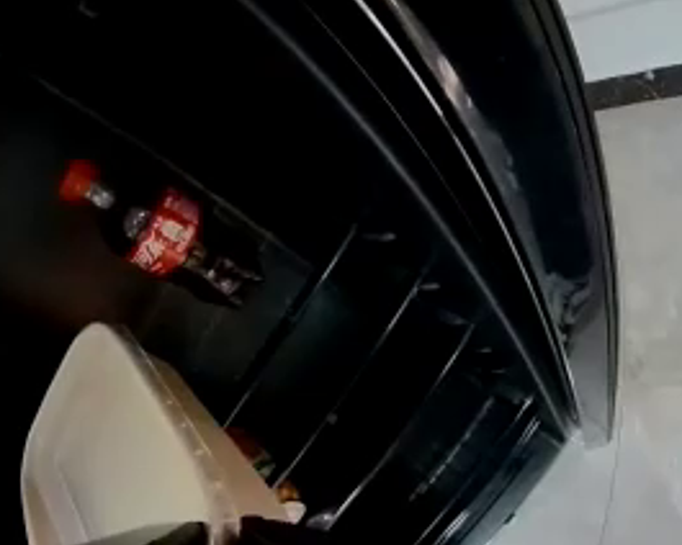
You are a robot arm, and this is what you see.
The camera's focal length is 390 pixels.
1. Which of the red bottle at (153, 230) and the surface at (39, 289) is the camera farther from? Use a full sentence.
Between the red bottle at (153, 230) and the surface at (39, 289), the object deeper in the scene is the surface at (39, 289).
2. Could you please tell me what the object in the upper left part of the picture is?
It is a bottle of dark soda with a red cap and a red label.
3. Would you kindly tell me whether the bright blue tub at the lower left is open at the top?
It's open, but off-white, not blue.
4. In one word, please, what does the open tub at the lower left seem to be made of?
Plastic
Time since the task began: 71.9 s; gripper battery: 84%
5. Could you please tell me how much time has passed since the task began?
It has been 71.9 s since the task began.
